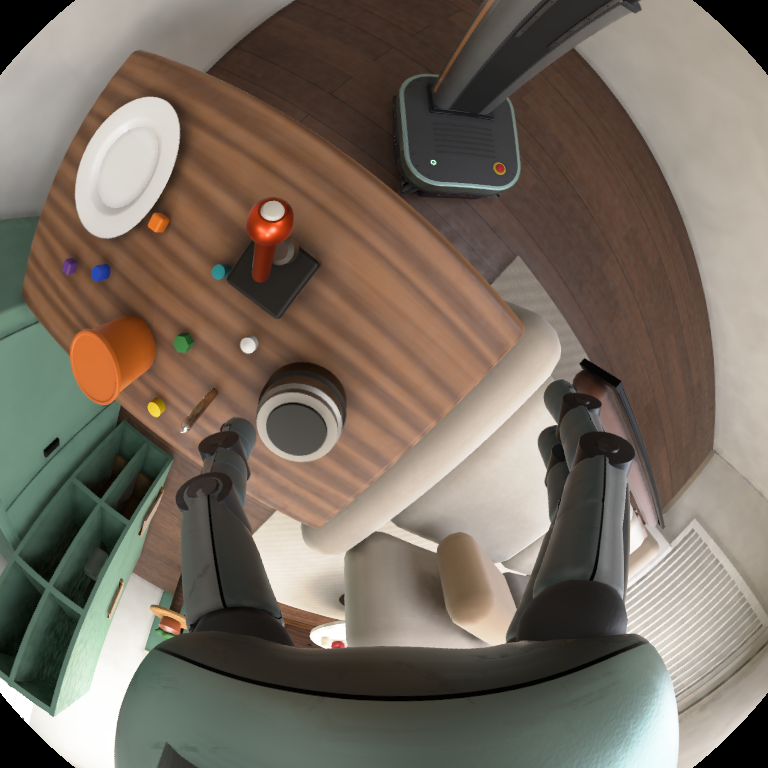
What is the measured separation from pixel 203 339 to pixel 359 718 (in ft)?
1.686

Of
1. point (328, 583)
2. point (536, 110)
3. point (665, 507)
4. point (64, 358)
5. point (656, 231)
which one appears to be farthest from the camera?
point (665, 507)

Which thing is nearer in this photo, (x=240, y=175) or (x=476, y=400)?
(x=240, y=175)

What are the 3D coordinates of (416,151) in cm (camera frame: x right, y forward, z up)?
(10.3, 74.0, 74.0)

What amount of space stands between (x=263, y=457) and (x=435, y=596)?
73.1 centimetres

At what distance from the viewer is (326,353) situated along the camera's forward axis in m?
0.456

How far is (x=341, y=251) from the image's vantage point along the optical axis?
393mm

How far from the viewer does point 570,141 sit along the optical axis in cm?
89.4

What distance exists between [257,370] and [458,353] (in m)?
0.331

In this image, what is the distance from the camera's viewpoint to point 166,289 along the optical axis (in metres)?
0.379

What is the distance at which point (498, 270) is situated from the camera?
1.171 metres

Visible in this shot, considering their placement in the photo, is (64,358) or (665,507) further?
(665,507)

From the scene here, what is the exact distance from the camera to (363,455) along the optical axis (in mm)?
546

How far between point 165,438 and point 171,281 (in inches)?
12.71

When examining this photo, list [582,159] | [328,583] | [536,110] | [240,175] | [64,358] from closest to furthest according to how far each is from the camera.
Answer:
[240,175] < [64,358] < [536,110] < [582,159] < [328,583]

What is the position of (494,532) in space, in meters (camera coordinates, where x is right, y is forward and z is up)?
(0.443, 1.033, -0.595)

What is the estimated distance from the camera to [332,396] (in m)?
0.426

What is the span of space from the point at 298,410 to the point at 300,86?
1.327 metres

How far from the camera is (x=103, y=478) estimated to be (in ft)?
4.010

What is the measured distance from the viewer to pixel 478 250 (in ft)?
3.704

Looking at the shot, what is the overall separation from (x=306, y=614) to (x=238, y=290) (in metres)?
3.342

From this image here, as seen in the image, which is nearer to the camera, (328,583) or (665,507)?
(328,583)

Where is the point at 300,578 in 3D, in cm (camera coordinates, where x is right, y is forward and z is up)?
(-68.4, 200.7, -159.3)
